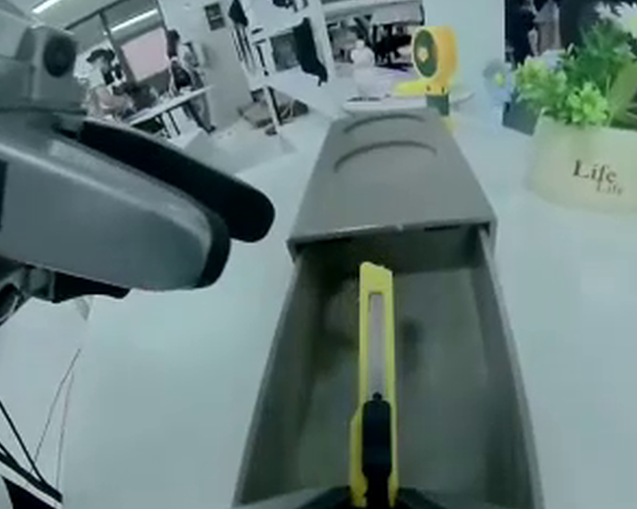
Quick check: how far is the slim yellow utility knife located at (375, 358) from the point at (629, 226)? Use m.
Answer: Roughly 0.282 meters
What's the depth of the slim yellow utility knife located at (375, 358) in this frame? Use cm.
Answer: Roughly 11.3 centimeters
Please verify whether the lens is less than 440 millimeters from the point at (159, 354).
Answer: Yes
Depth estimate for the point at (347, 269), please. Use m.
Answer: Roughly 0.214 meters
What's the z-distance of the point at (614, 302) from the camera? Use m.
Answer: Roughly 0.165 meters
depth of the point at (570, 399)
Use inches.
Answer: Roughly 5.0 inches
